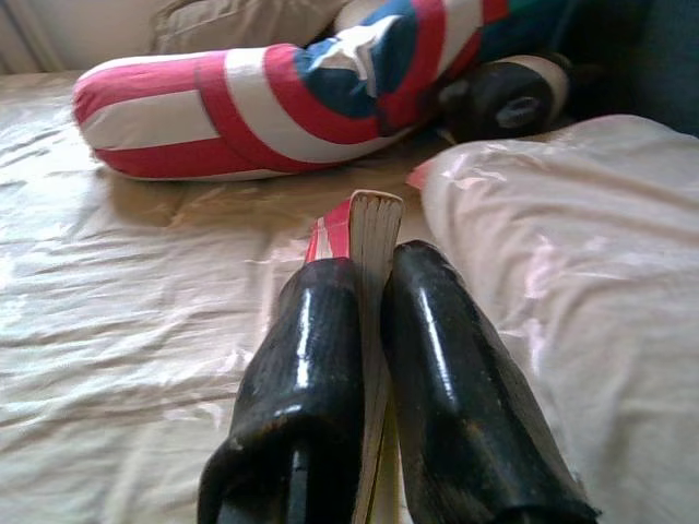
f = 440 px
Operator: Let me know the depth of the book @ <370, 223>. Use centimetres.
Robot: 9.6 centimetres.
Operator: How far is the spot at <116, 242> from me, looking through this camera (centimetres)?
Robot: 66.1 centimetres.
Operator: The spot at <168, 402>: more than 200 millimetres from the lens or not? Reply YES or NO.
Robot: YES.
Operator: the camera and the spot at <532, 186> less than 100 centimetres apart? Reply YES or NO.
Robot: YES.
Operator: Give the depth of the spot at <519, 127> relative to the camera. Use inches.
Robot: 25.7 inches.
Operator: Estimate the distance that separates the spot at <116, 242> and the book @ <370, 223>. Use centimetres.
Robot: 66.7 centimetres.
